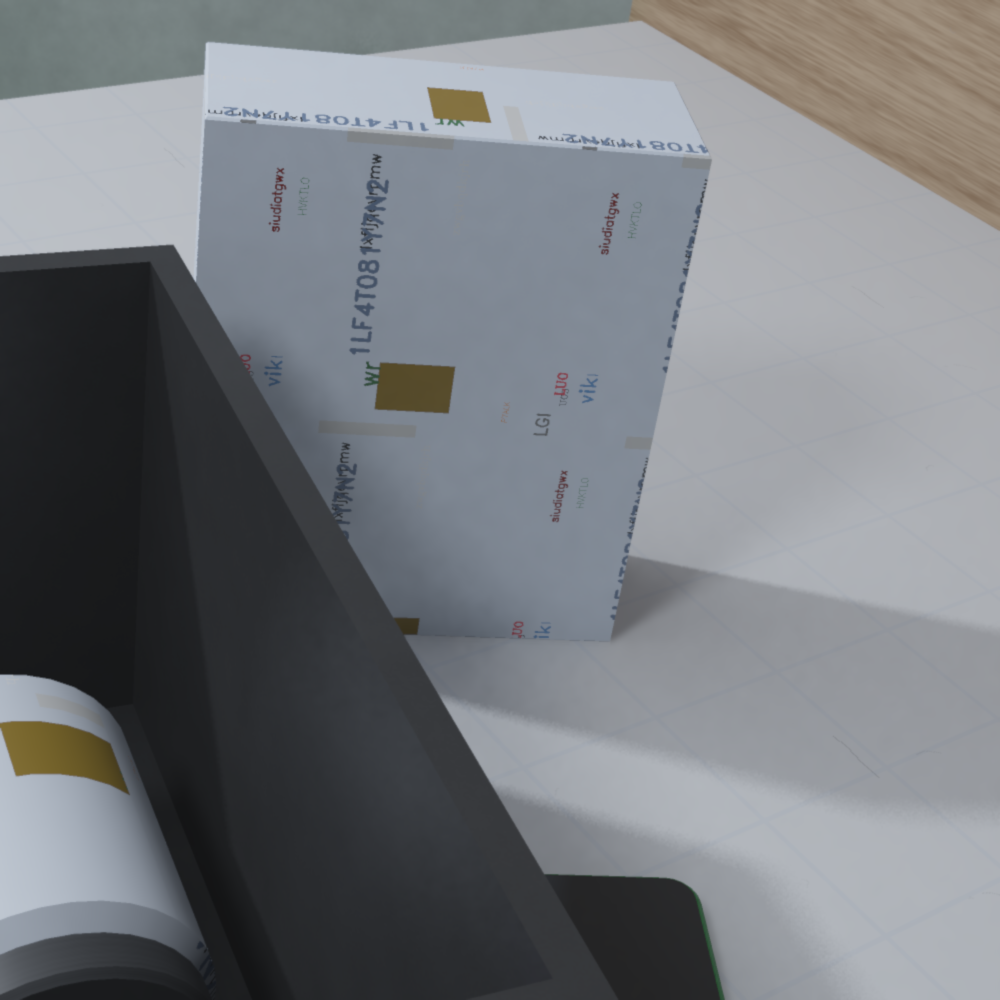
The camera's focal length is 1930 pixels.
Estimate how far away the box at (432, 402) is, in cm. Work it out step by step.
Real span ≈ 20.4 cm
Endpoints: (413, 634), (462, 64)
Span in the image = √((462 - 413)² + (634 - 64)²) = 572 px
Distance = focal length · real span / span in the image = 1930 · 20.4 / 572 = 68.8 cm
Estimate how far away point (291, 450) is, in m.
0.486
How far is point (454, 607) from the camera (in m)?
0.701
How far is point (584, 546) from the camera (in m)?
0.692
